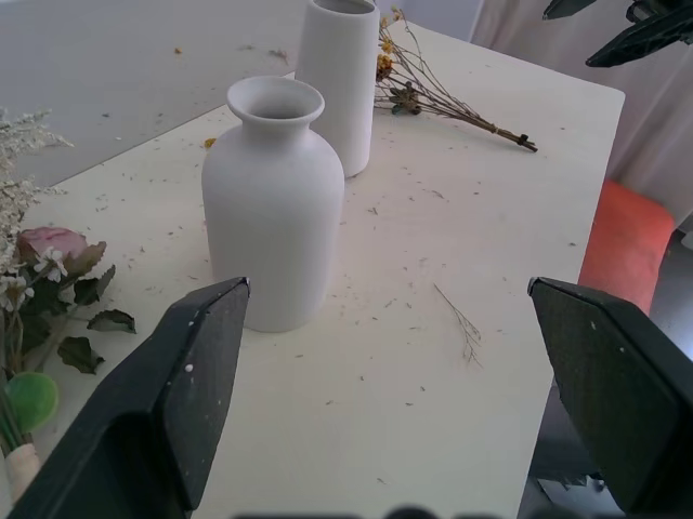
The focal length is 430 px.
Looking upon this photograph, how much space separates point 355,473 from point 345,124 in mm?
265

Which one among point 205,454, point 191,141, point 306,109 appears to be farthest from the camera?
point 191,141

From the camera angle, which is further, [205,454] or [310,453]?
[310,453]

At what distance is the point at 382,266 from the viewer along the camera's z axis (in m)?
0.33

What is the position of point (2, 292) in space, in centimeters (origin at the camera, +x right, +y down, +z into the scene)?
(-16.9, 1.5, 20.7)

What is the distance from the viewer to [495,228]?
1.241ft

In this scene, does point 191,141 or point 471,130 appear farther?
point 471,130

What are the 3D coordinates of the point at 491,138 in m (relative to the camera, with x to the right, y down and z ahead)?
(0.168, -0.144, 0.493)

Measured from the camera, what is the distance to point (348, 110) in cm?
35.0

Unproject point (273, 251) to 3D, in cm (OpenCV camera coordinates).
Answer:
(-3.9, -0.6, 22.8)

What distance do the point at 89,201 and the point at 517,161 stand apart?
417 millimetres

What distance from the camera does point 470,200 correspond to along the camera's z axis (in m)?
0.40

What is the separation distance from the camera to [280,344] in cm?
26.9

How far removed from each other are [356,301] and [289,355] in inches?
2.51

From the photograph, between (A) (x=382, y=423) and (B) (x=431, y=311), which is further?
(B) (x=431, y=311)

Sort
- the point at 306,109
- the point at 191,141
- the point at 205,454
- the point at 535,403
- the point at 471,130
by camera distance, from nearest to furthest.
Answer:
the point at 205,454, the point at 306,109, the point at 535,403, the point at 191,141, the point at 471,130

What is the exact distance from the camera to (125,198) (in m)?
0.34

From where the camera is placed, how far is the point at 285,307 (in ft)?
0.85

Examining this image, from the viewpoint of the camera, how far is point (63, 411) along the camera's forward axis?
0.22 m

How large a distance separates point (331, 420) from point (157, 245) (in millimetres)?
180

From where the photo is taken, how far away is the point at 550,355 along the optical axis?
96mm

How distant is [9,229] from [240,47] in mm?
454

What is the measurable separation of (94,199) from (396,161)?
274mm
